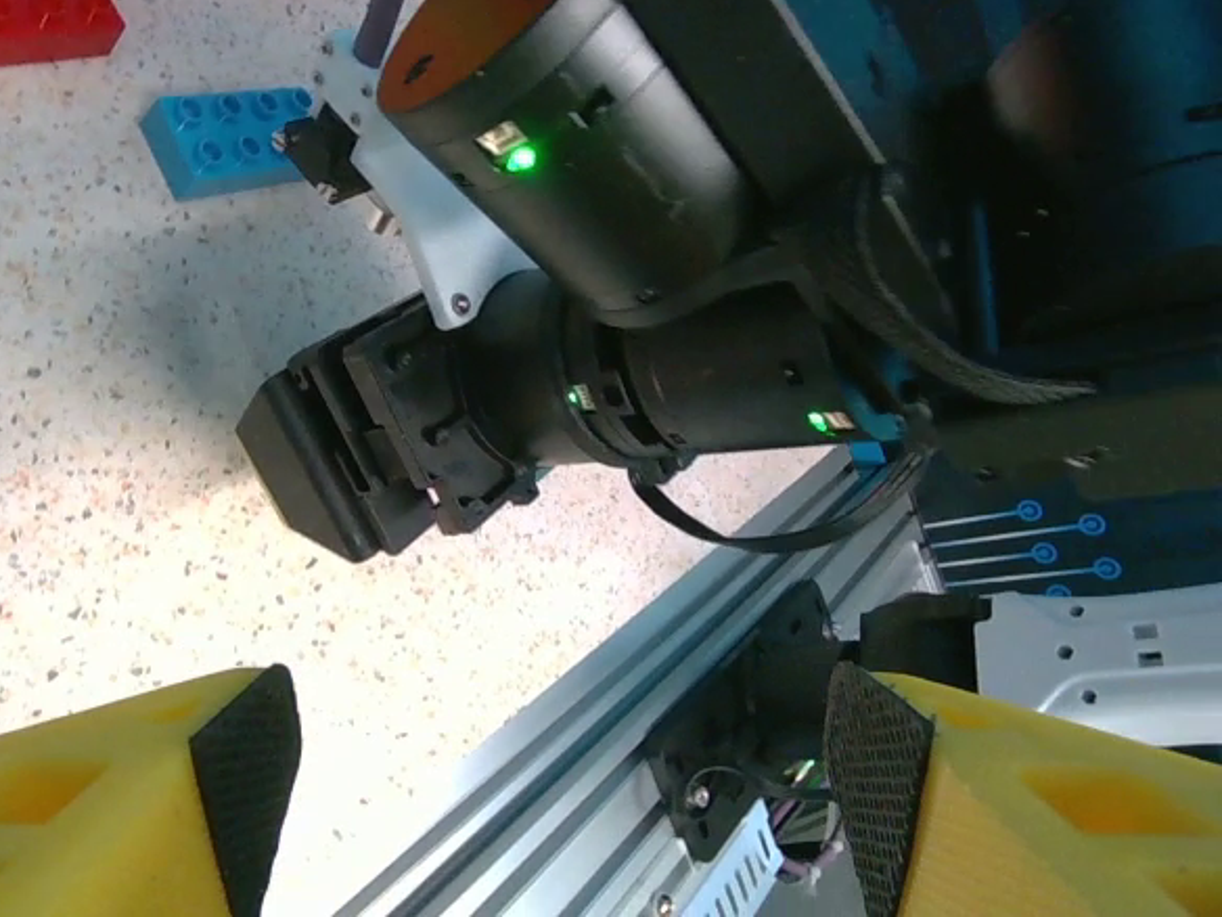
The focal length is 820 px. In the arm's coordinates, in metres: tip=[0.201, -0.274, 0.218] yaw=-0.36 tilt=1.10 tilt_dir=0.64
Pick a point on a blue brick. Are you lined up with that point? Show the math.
Blue brick: pixel (229, 132)
Going straight down, the gripper lands at: (38, 720)
Offset right in the image ≈ 0.013 m
Offset up in the image ≈ 0.201 m
Image right, in the arm's axes = (cos(yaw), sin(yaw)) = (cos(-0.36), sin(-0.36)) = (0.936, -0.352)
Image up, in the arm's axes = (-sin(yaw), cos(yaw)) = (0.352, 0.936)
Move = offset right × image right + offset up × image up = 0.013 × (0.936, -0.352) + 0.201 × (0.352, 0.936) = (0.083, 0.184) m
New position = tip + move = (0.201, -0.274) + (0.083, 0.184) = (0.284, -0.090) m
Distance to move = √(0.083² + 0.184²) = 0.202 m
Lined up (within 0.02 m)? 0.202 ≥ 0.02, so no
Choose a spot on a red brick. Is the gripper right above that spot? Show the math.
Red brick: pixel (1, 1)
Going straight down, the gripper lands at: (38, 720)
Offset right in the image ≈ -0.062 m
Offset up in the image ≈ 0.207 m
Image right, in the arm's axes = (cos(yaw), sin(yaw)) = (cos(-0.36), sin(-0.36)) = (0.936, -0.352)
Image up, in the arm's axes = (-sin(yaw), cos(yaw)) = (0.352, 0.936)
Move = offset right × image right + offset up × image up = -0.062 × (0.936, -0.352) + 0.207 × (0.352, 0.936) = (0.015, 0.216) m
New position = tip + move = (0.201, -0.274) + (0.015, 0.216) = (0.216, -0.058) m
Distance to move = √(0.015² + 0.216²) = 0.217 m
Lined up (within 0.02 m)? 0.217 ≥ 0.02, so no
